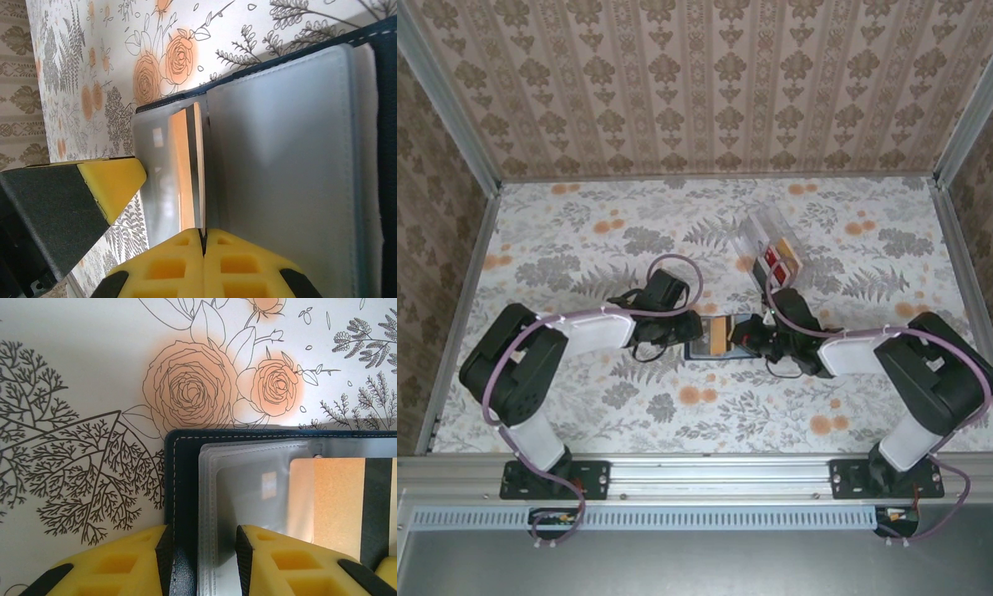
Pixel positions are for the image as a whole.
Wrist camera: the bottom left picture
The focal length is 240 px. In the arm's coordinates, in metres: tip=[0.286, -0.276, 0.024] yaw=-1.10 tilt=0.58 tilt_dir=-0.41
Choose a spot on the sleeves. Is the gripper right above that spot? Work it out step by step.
Sleeves: at (201, 537)
Going straight down, the gripper lands at: (203, 534)
Gap right in the picture ≈ 0.000 m
Gap up in the picture ≈ -0.001 m
Picture right, in the arm's axes = (cos(yaw), sin(yaw)) = (cos(-1.10), sin(-1.10)) = (0.454, -0.891)
Picture up, in the arm's axes = (-sin(yaw), cos(yaw)) = (0.891, 0.454)
Move = gap right · picture right + gap up · picture up = 0.000 · (0.454, -0.891) + (-0.001) · (0.891, 0.454) = (-0.001, 0.000) m
Target = tip + move = (0.286, -0.276) + (-0.001, 0.000) = (0.285, -0.276) m
Distance to move = √((-0.001)² + 0.000²) = 0.001 m
Lined up (within 0.02 m)? 0.001 < 0.02, so yes
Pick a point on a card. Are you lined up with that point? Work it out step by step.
Card: at (332, 502)
Going straight down, the gripper lands at: (203, 534)
Gap right in the picture ≈ 0.078 m
Gap up in the picture ≈ 0.001 m
Picture right, in the arm's axes = (cos(yaw), sin(yaw)) = (cos(-1.10), sin(-1.10)) = (0.454, -0.891)
Picture up, in the arm's axes = (-sin(yaw), cos(yaw)) = (0.891, 0.454)
Move = gap right · picture right + gap up · picture up = 0.078 · (0.454, -0.891) + 0.001 · (0.891, 0.454) = (0.036, -0.069) m
Target = tip + move = (0.286, -0.276) + (0.036, -0.069) = (0.322, -0.345) m
Distance to move = √(0.036² + (-0.069)²) = 0.078 m
Lined up (within 0.02 m)? 0.078 ≥ 0.02, so no
